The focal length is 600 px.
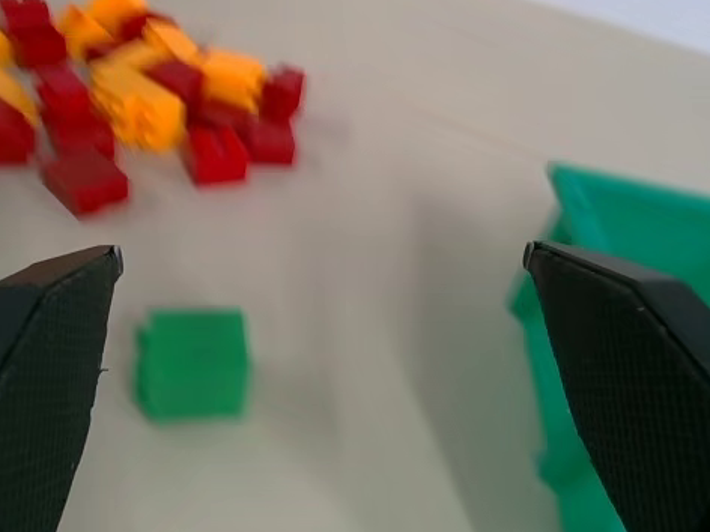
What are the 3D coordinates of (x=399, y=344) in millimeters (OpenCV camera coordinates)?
(20, 36, 278)

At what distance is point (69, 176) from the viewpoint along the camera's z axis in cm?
29.3

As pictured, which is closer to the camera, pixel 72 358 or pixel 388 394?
pixel 72 358

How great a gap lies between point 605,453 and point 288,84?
344 mm

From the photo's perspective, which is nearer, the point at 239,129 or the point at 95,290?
the point at 95,290

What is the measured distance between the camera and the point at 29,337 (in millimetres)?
64

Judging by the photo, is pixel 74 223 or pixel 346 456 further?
pixel 74 223

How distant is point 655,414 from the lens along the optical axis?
7.3 centimetres

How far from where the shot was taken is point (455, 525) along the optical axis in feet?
0.731

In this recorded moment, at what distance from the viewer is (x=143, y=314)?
258mm

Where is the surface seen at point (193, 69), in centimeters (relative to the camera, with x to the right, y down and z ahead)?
(-10.3, -12.6, 36.7)

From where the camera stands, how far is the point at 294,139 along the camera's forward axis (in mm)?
366

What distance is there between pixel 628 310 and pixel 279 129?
0.316 meters

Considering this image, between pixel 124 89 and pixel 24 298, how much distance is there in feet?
0.988

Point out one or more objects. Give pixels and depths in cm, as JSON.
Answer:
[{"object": "green block", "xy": [191, 361], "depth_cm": 21.6}]

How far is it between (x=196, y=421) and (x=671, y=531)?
7.29 inches

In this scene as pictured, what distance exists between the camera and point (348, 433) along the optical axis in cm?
23.9

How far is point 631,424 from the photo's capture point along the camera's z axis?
0.077 m
